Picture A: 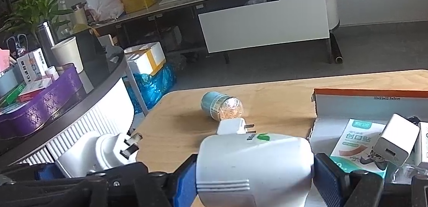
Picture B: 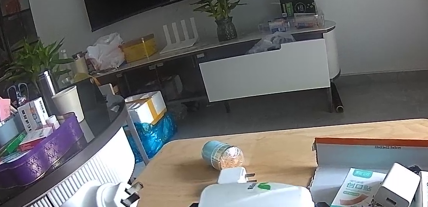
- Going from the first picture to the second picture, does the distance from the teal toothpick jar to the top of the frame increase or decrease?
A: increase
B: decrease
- A: increase
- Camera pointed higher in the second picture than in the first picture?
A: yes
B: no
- A: yes
